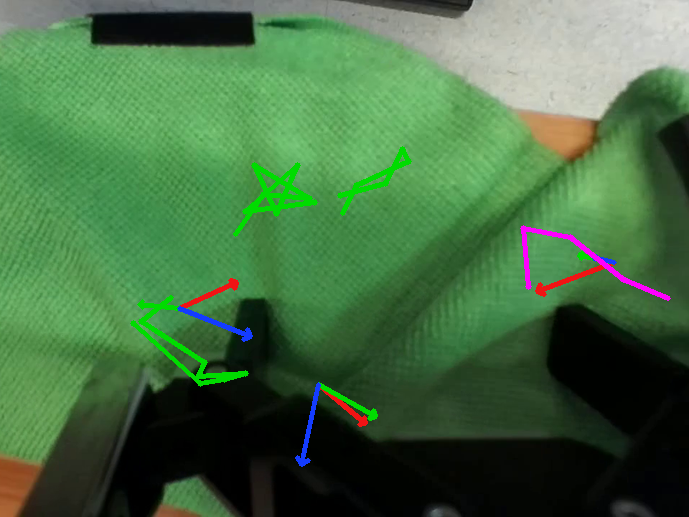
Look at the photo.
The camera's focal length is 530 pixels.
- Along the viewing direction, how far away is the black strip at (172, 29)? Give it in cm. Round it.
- approximately 15 cm
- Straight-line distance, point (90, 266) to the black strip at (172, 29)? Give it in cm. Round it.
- approximately 7 cm
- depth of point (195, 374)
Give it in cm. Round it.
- approximately 11 cm
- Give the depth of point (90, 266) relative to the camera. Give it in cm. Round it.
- approximately 15 cm
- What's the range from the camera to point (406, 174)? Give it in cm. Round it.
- approximately 15 cm
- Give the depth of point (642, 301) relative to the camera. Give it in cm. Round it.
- approximately 15 cm
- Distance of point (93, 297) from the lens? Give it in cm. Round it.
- approximately 15 cm
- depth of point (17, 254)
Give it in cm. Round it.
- approximately 15 cm
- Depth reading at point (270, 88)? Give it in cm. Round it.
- approximately 15 cm
